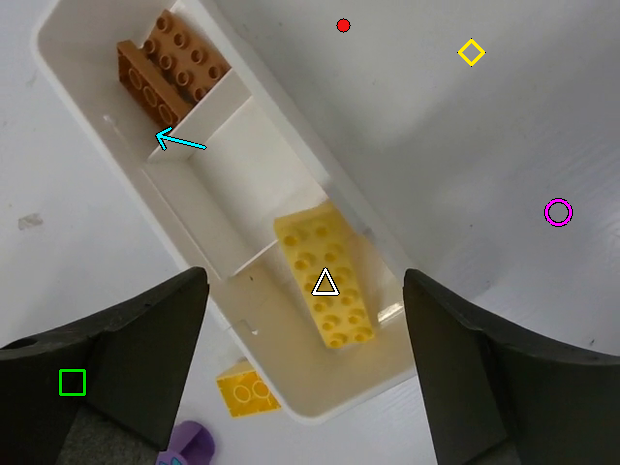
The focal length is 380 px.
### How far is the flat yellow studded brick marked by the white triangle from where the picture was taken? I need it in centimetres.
roughly 20.8 cm

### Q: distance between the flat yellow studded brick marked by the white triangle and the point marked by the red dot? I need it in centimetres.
roughly 14.7 cm

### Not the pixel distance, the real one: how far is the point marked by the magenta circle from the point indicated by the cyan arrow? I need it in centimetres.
roughly 24.7 cm

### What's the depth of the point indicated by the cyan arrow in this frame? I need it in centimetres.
roughly 25.3 cm

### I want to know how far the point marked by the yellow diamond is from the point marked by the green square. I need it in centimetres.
roughly 22.1 cm

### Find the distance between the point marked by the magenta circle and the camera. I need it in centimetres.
roughly 20.2 cm

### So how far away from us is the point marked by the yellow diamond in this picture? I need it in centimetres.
roughly 20.1 cm

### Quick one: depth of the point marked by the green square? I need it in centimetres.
roughly 7.1 cm

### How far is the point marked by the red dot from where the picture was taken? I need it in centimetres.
roughly 21.9 cm

